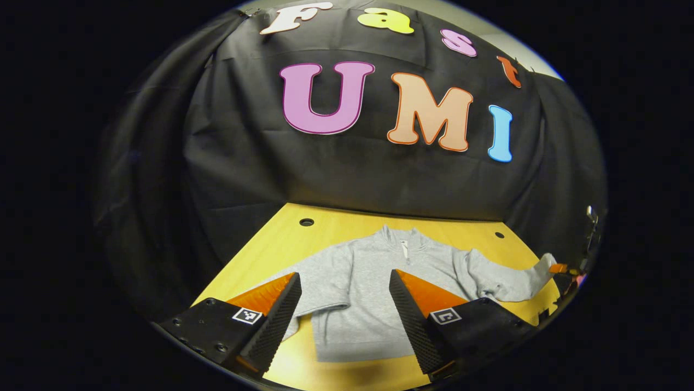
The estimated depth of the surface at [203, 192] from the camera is 526 millimetres.
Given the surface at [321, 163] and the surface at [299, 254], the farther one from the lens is the surface at [321, 163].
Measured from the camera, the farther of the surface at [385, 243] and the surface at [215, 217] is the surface at [215, 217].
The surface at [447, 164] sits 562 millimetres from the camera.
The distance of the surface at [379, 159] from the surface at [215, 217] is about 702 millimetres.
